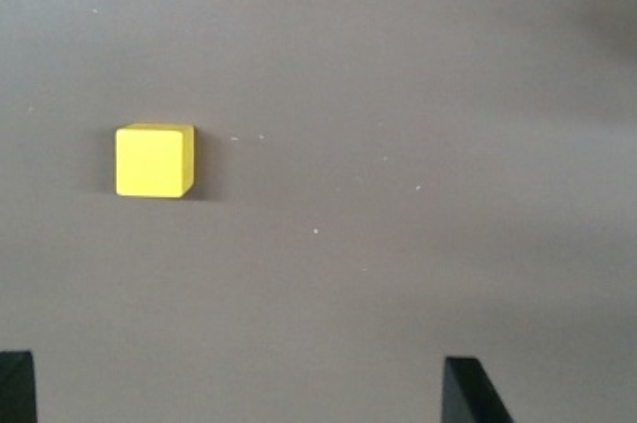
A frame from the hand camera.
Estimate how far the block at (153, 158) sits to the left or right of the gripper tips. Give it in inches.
Left 3 in
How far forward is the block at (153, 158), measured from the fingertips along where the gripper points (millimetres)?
340 mm
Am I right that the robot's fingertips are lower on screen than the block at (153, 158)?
Yes
